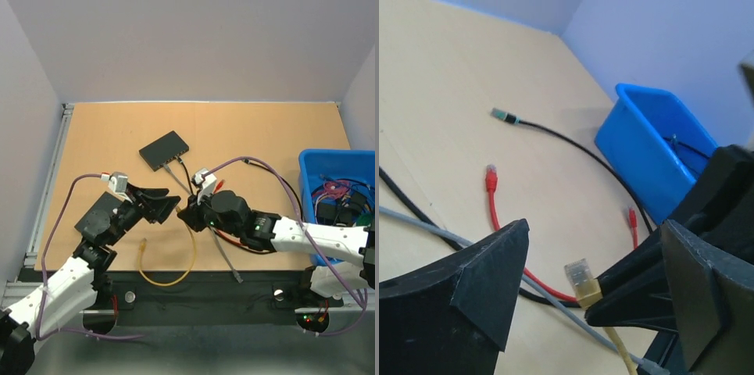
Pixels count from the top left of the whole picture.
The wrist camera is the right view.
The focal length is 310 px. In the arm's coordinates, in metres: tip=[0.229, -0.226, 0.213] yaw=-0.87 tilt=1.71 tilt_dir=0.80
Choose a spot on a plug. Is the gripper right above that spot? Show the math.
Plug: pixel (579, 280)
Going straight down, the gripper lands at: (453, 357)
Error right in the picture ≈ 0.013 m
Error up in the picture ≈ -0.010 m (measured in the arm's xy plane; from this camera angle, the point appears above the landing spot)
Picture right, in the arm's axes = (cos(yaw), sin(yaw)) = (cos(-0.87), sin(-0.87)) = (0.645, -0.764)
Picture up, in the arm's axes = (-sin(yaw), cos(yaw)) = (0.764, 0.645)
Move = error right × picture right + error up × picture up = 0.013 × (0.645, -0.764) + (-0.010) × (0.764, 0.645) = (0.001, -0.016) m
New position = tip + move = (0.229, -0.226) + (0.001, -0.016) = (0.230, -0.242) m
Length of the move = √(0.001² + (-0.016)²) = 0.016 m
Lined up (within 0.02 m)? 0.016 < 0.02, so yes
